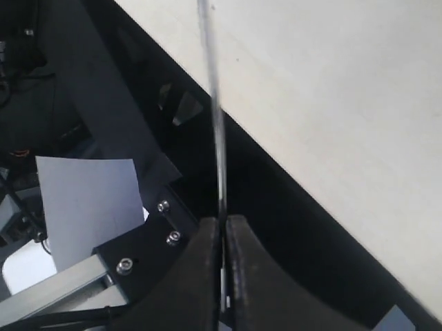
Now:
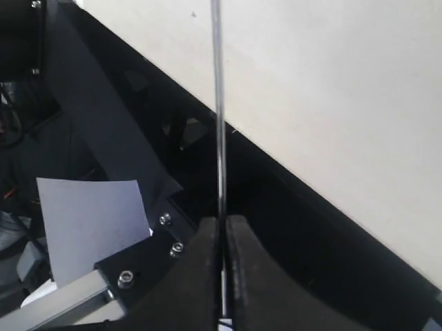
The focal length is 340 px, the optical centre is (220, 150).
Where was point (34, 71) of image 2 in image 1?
[27, 32]
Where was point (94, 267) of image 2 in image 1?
[92, 252]
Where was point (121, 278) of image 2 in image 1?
[120, 265]
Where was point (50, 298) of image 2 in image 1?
[49, 282]
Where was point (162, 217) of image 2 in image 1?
[160, 204]
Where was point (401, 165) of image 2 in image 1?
[407, 194]
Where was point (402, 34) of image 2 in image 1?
[431, 71]
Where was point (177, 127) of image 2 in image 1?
[172, 103]
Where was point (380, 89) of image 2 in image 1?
[398, 119]
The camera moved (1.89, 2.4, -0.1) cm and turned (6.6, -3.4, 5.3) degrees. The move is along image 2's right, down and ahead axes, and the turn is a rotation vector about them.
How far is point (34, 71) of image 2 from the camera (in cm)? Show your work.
In image 1: (27, 32)
Lens distortion: small
Corrected for the turn = (27, 32) rotated by (-6.6, 3.4, -5.3) degrees = (50, 93)
Disparity in y = 93 - 71 = 22 px
Pixels from centre = 93 - 150 = -57 px
Depth = (focal length * move down - pixels from centre * move ahead) / disparity = (340 * 2.4 - (-57) * (-0.1)) / 22 = (816 - 5.7) / 22 = 810.3 / 22 = 36.8 cm
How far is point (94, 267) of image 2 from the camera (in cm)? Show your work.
In image 1: (92, 252)
Lens distortion: small
Corrected for the turn = (92, 252) rotated by (-6.6, 3.4, -5.3) degrees = (121, 305)
Disparity in y = 305 - 267 = 38 px
Pixels from centre = 305 - 150 = 155 px
Depth = (focal length * move down - pixels from centre * move ahead) / disparity = (340 * 2.4 - 155 * (-0.1)) / 38 = (816 - (-15.5)) / 38 = 831.5 / 38 = 21.9 cm
